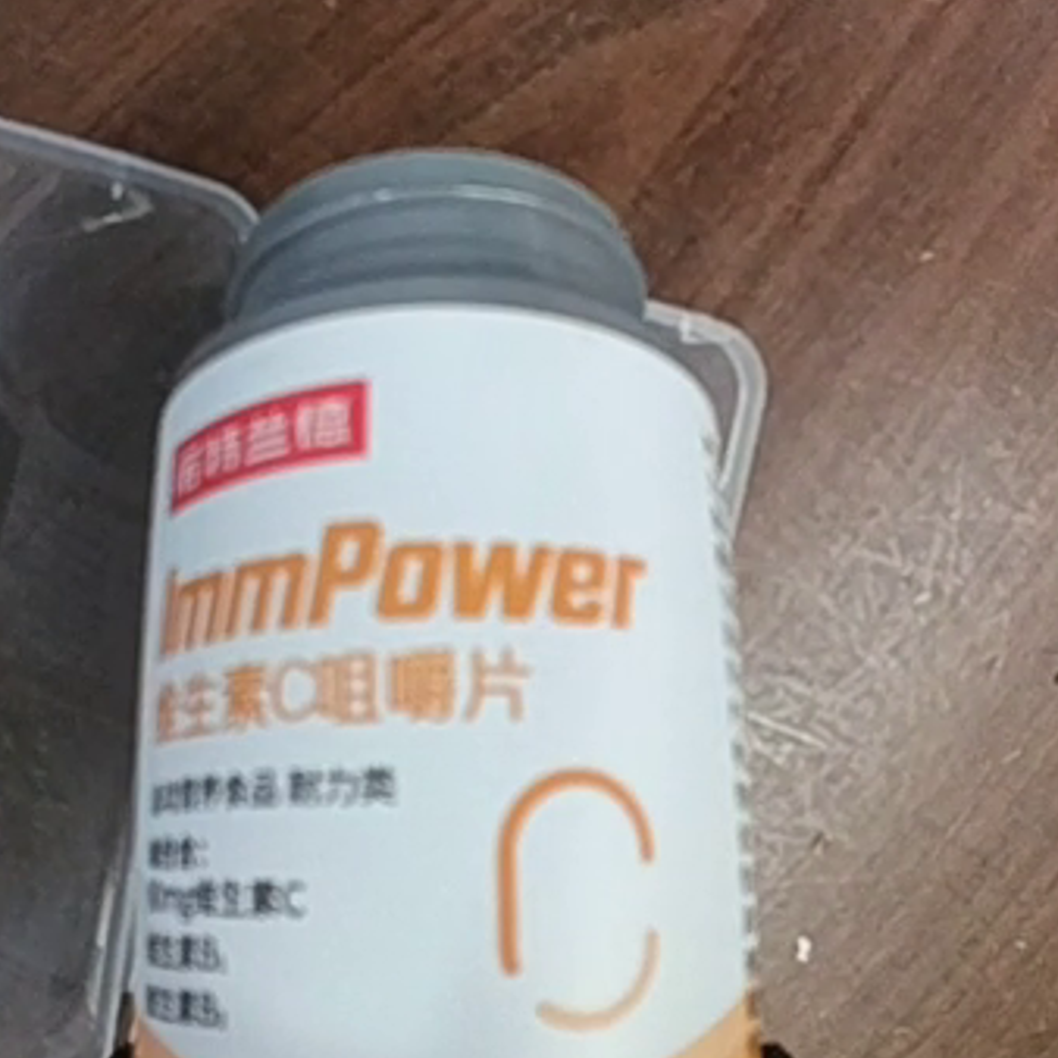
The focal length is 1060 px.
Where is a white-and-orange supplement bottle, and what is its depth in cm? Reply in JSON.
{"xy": [449, 1015], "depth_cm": 6.0}
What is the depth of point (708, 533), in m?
0.08
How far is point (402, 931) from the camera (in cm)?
6.1
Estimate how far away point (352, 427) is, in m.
0.07
